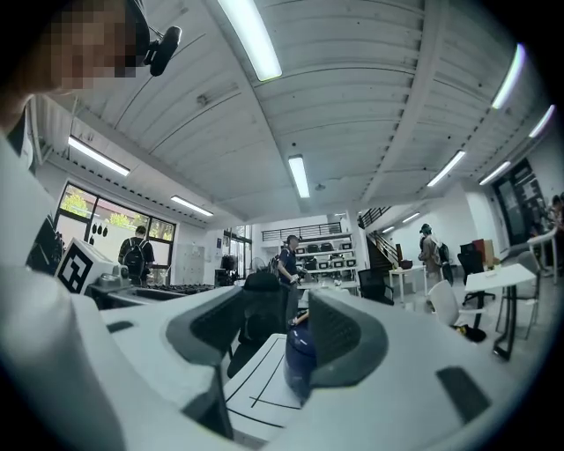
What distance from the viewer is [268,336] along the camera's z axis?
1.058 meters

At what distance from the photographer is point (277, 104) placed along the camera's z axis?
1.202 m

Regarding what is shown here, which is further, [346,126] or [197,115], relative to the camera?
[346,126]

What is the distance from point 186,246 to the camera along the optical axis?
12.080ft

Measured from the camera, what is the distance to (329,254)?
3.112m

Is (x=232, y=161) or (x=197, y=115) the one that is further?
(x=232, y=161)

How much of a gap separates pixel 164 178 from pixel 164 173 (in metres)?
0.268

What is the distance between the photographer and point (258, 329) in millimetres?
1083

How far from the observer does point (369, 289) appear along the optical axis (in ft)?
6.362

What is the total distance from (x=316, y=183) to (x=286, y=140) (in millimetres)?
1314

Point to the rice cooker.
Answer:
[298, 359]

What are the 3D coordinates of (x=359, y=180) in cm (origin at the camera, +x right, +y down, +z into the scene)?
(189.4, -99.4, 259.5)

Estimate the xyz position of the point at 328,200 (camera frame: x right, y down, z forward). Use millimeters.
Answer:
(1476, -674, 3515)

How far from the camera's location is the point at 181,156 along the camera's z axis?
1.747m

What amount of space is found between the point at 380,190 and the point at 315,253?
2.392 metres

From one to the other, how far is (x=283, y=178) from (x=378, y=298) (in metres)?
2.818

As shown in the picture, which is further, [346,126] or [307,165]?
[307,165]

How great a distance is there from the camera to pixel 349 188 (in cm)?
296.4
